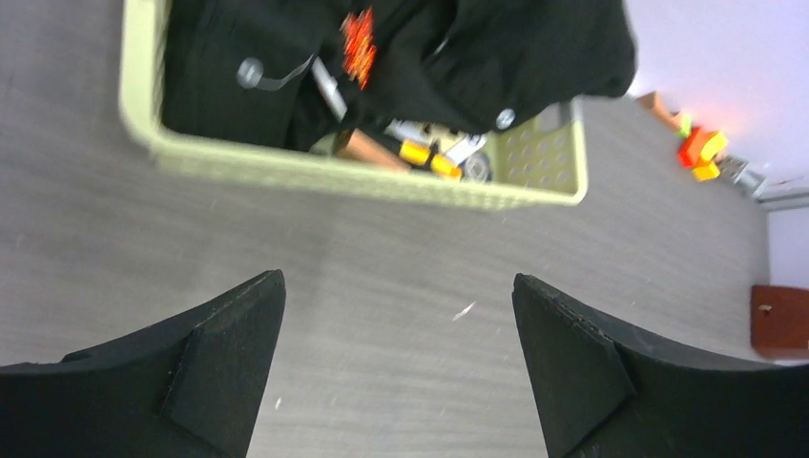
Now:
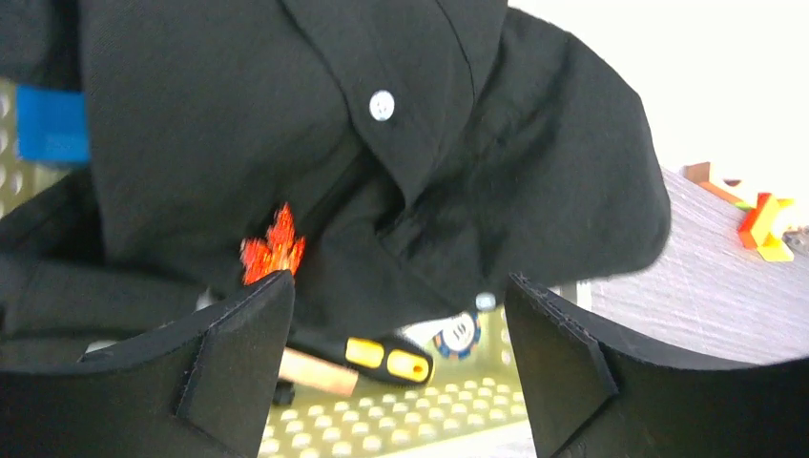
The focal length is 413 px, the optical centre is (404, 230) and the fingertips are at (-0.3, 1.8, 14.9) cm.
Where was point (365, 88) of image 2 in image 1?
out of view
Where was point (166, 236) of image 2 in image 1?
out of view
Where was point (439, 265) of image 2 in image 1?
[471, 87]
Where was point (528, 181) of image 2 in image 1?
[538, 13]
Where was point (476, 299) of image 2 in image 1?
[498, 117]
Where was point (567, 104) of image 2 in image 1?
out of view
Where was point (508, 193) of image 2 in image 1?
[523, 25]
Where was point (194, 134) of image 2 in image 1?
out of view
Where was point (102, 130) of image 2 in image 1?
out of view
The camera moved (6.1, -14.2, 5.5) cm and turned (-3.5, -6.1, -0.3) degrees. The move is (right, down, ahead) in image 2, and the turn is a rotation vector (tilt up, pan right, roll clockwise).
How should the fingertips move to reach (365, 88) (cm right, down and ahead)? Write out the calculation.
Same point in image 1: out of view, so can't triangulate
Depth ≈ 16.4 cm
Right of the camera = (x − centre x) × depth ÷ focal length = (365 − 404) × 16.4 ÷ 413 = -1.5 cm
Down from the camera = (y − centre y) × depth ÷ focal length = (88 − 230) × 16.4 ÷ 413 = -5.6 cm
Offset = (right, down, depth) − fingertips = (-1.5, -5.6, 16.4) − (-0.3, 1.8, 14.9) = (-1.2, -7.4, 1.5) cm
Between the fingers? no
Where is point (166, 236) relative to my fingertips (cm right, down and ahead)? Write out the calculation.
Same point in image 1: out of view, so can't triangulate
Depth ≈ 15.6 cm
Right of the camera = (x − centre x) × depth ÷ focal length = (166 − 404) × 15.6 ÷ 413 = -9.0 cm
Down from the camera = (y − centre y) × depth ÷ focal length = (236 − 230) × 15.6 ÷ 413 = 0.2 cm
Offset = (right, down, depth) − fingertips = (-9.0, 0.2, 15.6) − (-0.3, 1.8, 14.9) = (-8.7, -1.6, 0.7) cm
Between the fingers? no
